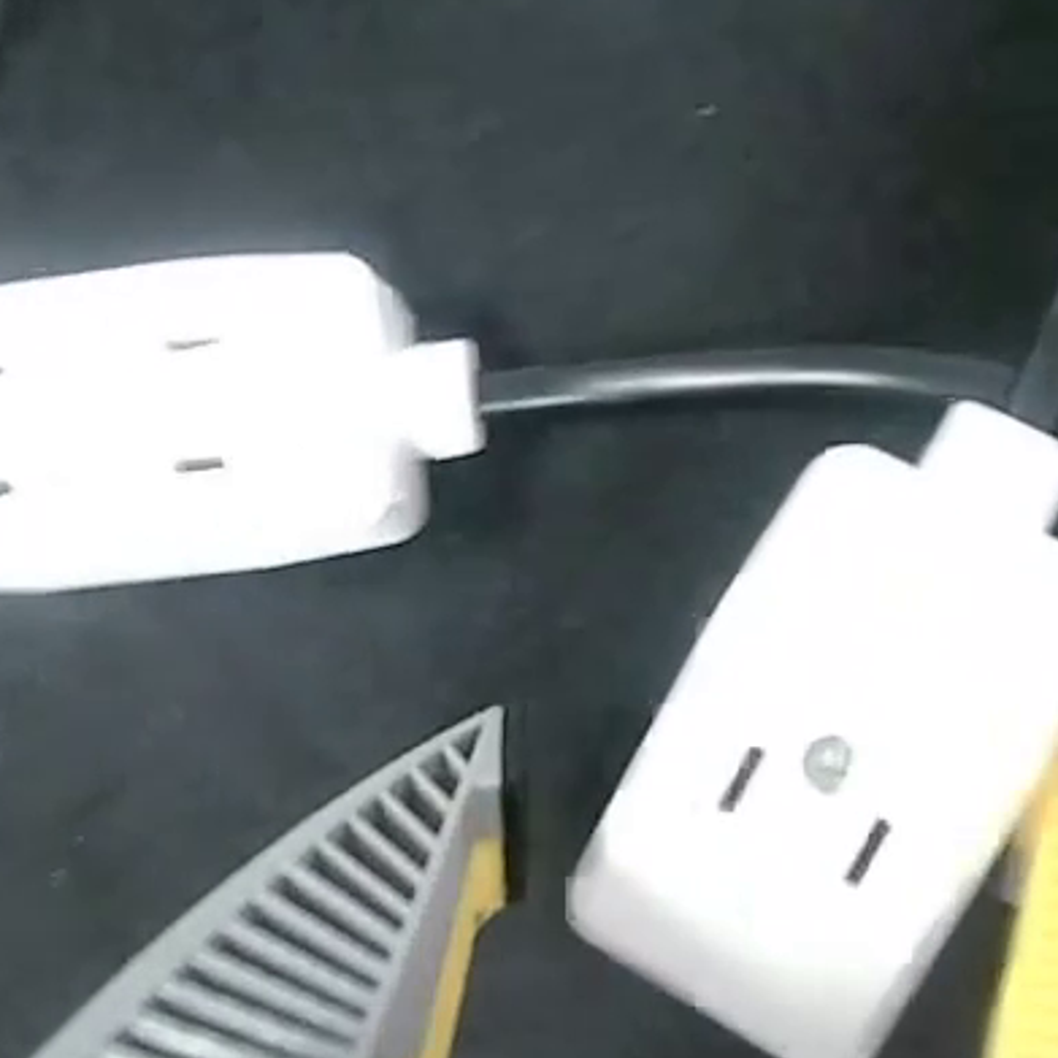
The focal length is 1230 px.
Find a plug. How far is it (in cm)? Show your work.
Location: (888, 675)
Edges: (696, 1006), (1032, 431)
Size in pixels = √((1032 − 696)² + (1006 − 431)²) = 666 px
Actual size ≈ 5.6 cm
Depth = focal length × actual size ÷ size in pixels = 1230 × 5.6 ÷ 666 = 10.3 cm
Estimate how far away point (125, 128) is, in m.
0.140
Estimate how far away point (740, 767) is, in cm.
10.4
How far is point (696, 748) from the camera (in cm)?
10.5
